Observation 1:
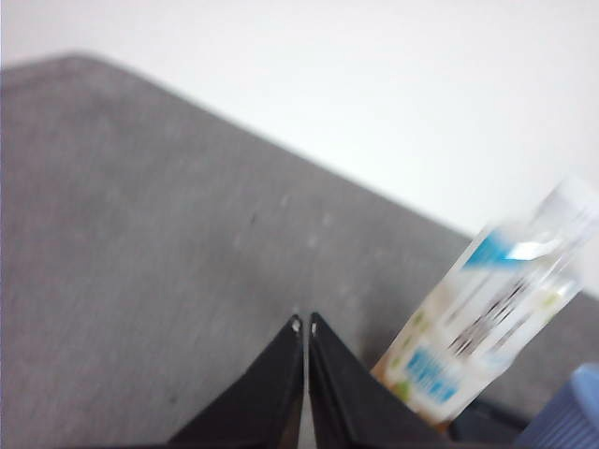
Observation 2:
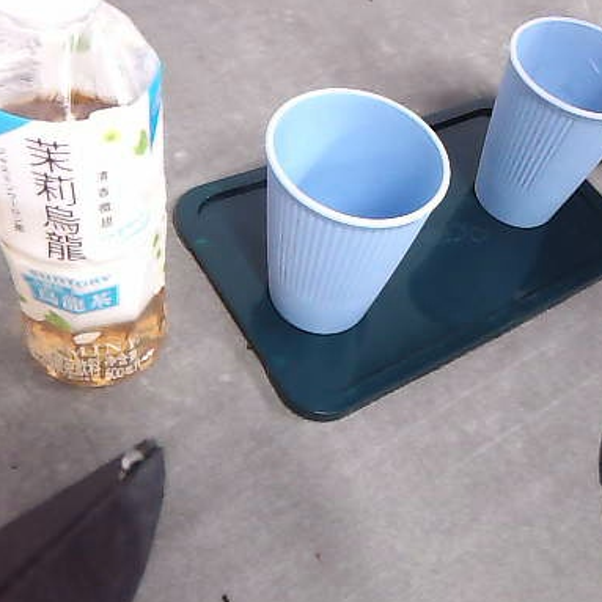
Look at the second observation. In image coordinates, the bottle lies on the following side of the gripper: left.
